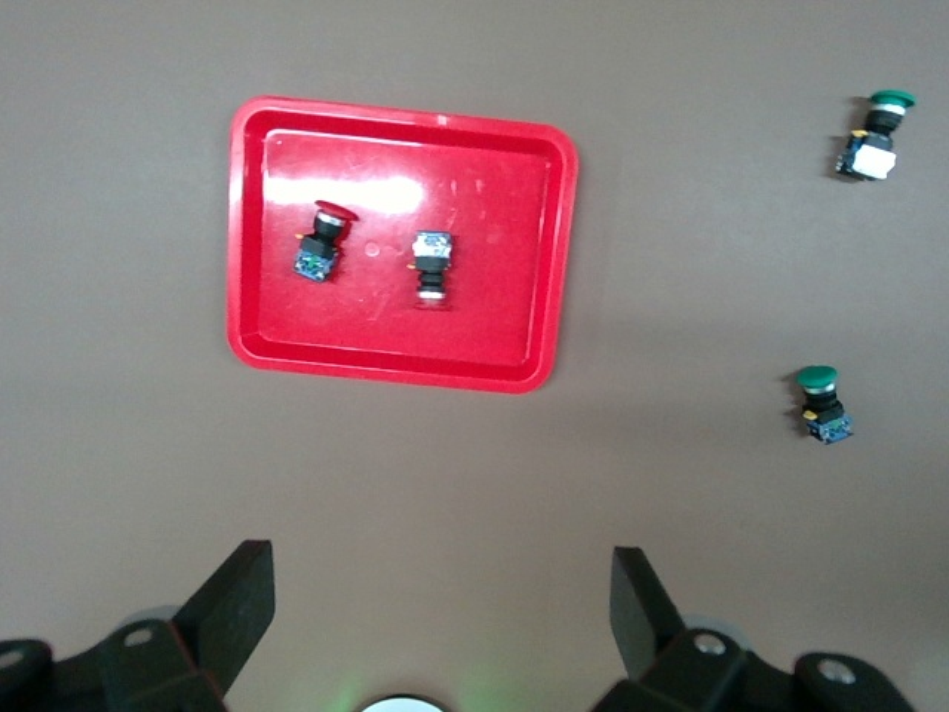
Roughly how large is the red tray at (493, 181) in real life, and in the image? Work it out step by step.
Physical span ≈ 33.3 cm
Edges: (230, 228), (565, 262)
Span in pixels = √((565 - 230)² + (262 - 228)²) = 337 px
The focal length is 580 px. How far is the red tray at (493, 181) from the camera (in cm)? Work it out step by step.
Distance = focal length × physical span / span in pixels = 580 × 33.3 / 337 = 57.3 cm
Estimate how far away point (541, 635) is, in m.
0.689
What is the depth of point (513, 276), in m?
0.600
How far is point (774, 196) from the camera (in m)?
0.588
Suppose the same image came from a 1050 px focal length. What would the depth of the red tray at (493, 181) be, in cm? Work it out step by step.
Distance = focal length × physical span / span in pixels = 1050 × 33.3 / 337 = 103.8 cm
